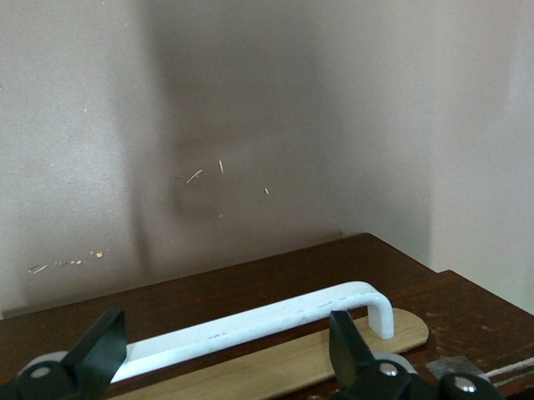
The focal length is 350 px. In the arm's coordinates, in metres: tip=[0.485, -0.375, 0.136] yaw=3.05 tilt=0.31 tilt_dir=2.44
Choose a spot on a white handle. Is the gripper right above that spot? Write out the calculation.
White handle: pixel (150, 354)
Going straight down, the gripper lands at: (226, 319)
Error right in the picture ≈ -0.035 m
Error up in the picture ≈ -0.003 m
Picture right, in the arm's axes = (cos(yaw), sin(yaw)) = (cos(3.05), sin(3.05)) = (-0.996, 0.091)
Picture up, in the arm's axes = (-sin(yaw), cos(yaw)) = (-0.091, -0.996)
Move = error right × picture right + error up × picture up = -0.035 × (-0.996, 0.091) + (-0.003) × (-0.091, -0.996) = (0.035, 0.000) m
New position = tip + move = (0.485, -0.375) + (0.035, 0.000) = (0.520, -0.375) m
Distance to move = √(0.035² + 0.000²) = 0.035 m
Lined up (within 0.02 m)? 0.035 ≥ 0.02, so no
